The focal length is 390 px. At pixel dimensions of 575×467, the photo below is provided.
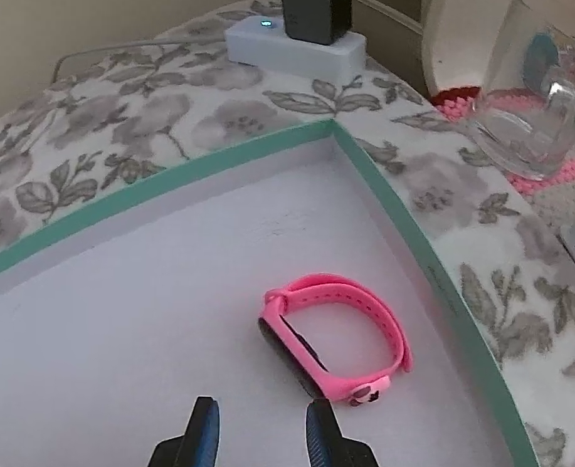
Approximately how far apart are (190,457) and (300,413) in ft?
0.277

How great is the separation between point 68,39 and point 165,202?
1.081ft

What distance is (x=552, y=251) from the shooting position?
0.189 m

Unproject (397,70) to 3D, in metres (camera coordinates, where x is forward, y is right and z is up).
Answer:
(0.383, 0.119, 0.181)

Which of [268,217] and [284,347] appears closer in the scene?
[284,347]

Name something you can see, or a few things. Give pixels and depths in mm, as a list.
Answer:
- pink wristband [337,336]: 170 mm

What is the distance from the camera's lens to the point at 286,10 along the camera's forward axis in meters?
0.262

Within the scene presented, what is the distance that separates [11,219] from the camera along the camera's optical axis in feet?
0.808

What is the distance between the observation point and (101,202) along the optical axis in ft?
0.653

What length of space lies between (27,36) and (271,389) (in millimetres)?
464

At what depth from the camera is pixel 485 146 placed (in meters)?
0.245

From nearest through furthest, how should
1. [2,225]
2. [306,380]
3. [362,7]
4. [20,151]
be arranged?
[306,380], [2,225], [20,151], [362,7]

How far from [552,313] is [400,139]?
14.4 cm

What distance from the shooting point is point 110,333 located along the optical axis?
0.181m

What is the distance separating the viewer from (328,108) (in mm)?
272

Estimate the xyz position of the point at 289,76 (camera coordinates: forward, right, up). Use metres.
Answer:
(0.301, 0.003, 0.130)

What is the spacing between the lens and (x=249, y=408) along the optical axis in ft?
0.507
